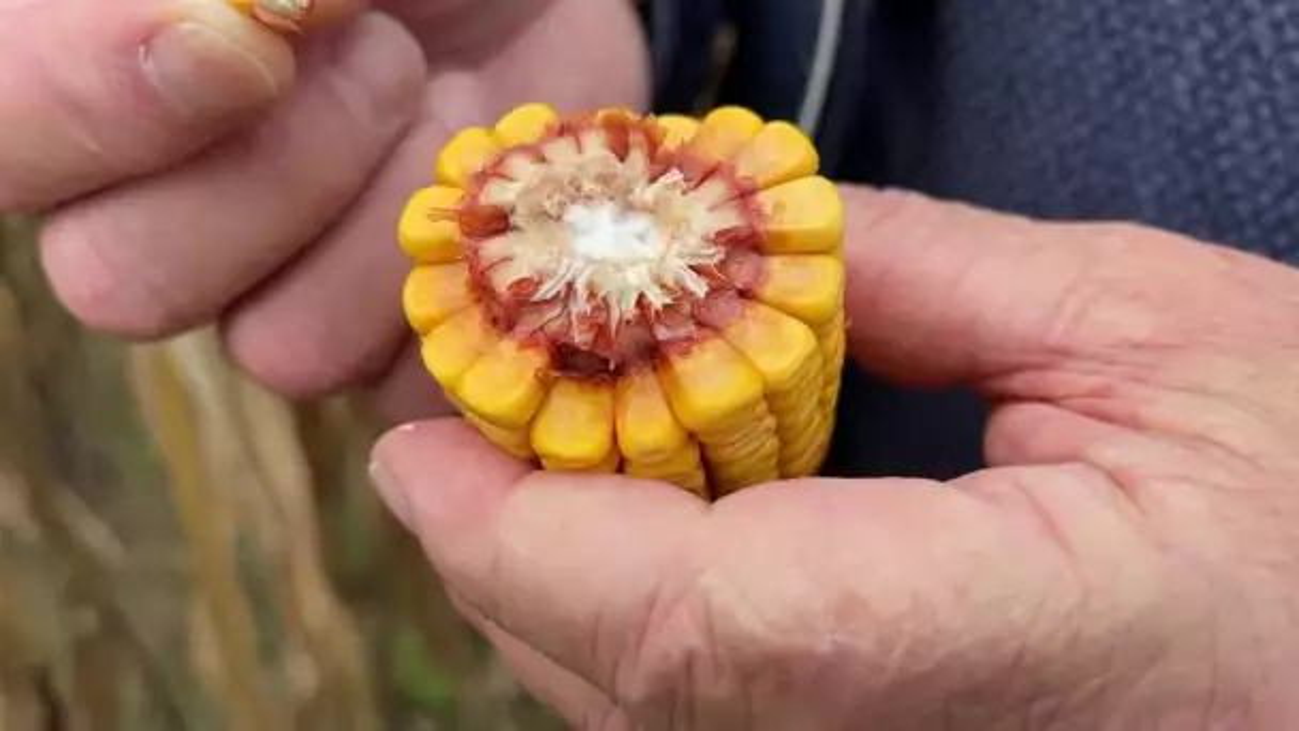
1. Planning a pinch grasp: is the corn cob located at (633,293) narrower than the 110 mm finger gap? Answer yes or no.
Yes
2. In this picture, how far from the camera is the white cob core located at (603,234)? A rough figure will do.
253 mm
